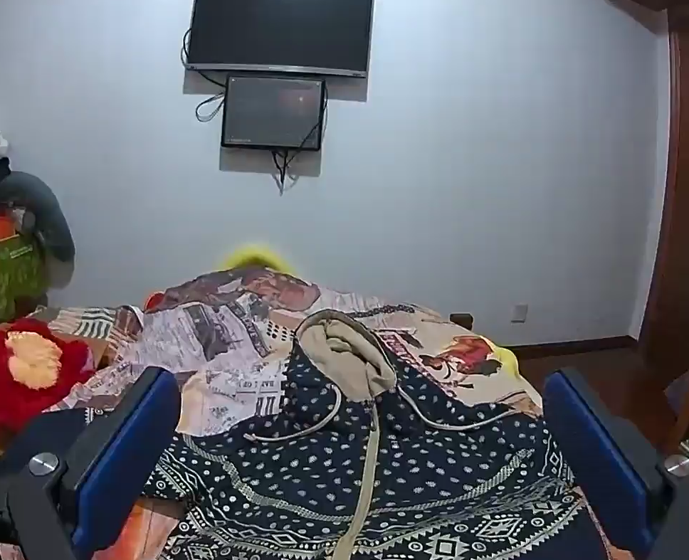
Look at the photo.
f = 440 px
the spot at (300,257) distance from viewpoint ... 1.86m
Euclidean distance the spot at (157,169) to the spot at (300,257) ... 0.72m
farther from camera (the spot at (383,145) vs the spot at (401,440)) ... The spot at (383,145)
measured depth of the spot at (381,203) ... 1.84m
